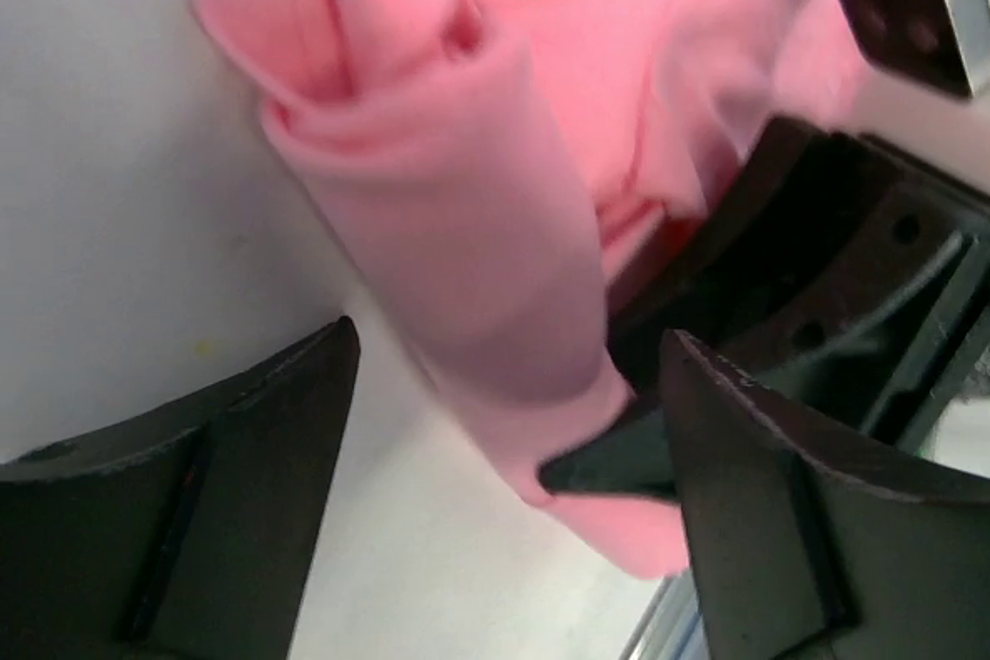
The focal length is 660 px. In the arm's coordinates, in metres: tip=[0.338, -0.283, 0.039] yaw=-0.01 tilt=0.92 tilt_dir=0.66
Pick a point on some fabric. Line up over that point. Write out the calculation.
Fabric: pixel (413, 107)
Going straight down, the gripper lands at: (496, 336)
Gap right in the picture ≈ -0.020 m
Gap up in the picture ≈ 0.054 m
Picture right, in the arm's axes = (cos(yaw), sin(yaw)) = (cos(-0.01), sin(-0.01)) = (1.000, -0.010)
Picture up, in the arm's axes = (-sin(yaw), cos(yaw)) = (0.010, 1.000)
Move = gap right × picture right + gap up × picture up = -0.020 × (1.000, -0.010) + 0.054 × (0.010, 1.000) = (-0.019, 0.054) m
Goal = tip + move = (0.338, -0.283) + (-0.019, 0.054) = (0.319, -0.229) m
Distance to move = √((-0.019)² + 0.054²) = 0.057 m
Lined up to begin with (within 0.02 m)? 0.057 ≥ 0.02, so no
